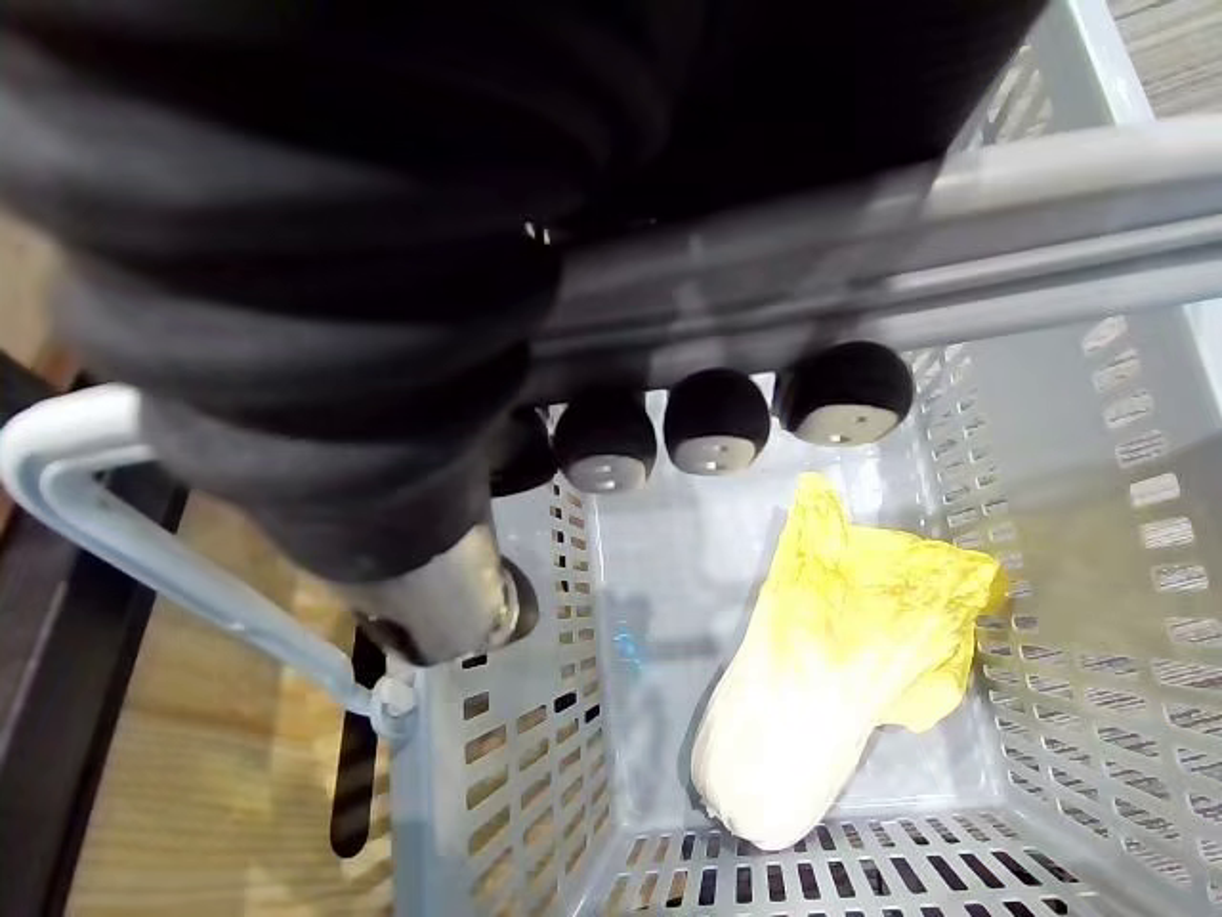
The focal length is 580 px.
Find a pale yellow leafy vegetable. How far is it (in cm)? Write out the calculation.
Position in the image: (854, 648)
Edge pixels: (771, 849), (905, 533)
Size in the image = sqrt((905 - 771)**2 + (849 - 533)**2) = 343 px
Actual size ~ 16.3 cm
Depth = focal length * actual size / size in the image = 580 * 16.3 / 343 = 27.6 cm
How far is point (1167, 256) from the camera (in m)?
0.073
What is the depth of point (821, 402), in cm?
8.9
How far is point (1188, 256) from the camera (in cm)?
7.4
